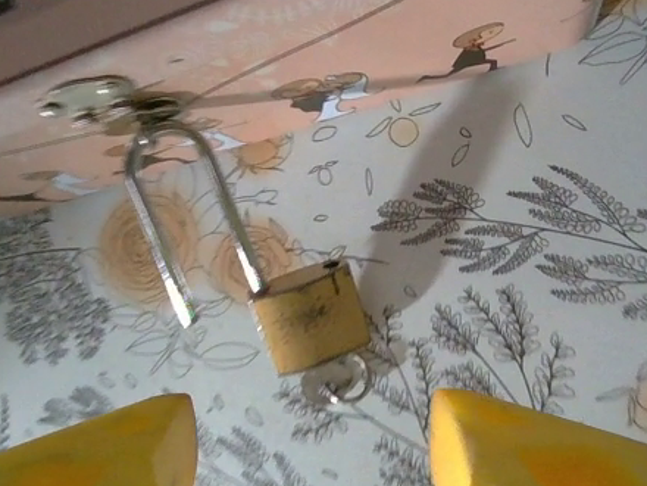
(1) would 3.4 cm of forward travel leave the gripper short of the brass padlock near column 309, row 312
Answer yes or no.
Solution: Yes.
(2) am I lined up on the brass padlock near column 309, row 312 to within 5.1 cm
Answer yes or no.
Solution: Yes.
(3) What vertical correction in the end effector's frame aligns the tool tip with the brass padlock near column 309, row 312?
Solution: Down 2.4 cm.
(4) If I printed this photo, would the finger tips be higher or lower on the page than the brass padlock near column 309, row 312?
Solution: Lower.
